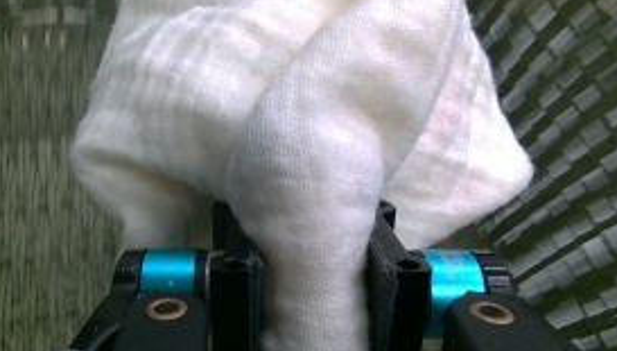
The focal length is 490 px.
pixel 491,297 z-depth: 7.8cm
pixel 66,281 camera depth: 18.6cm
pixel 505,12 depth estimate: 23.3cm
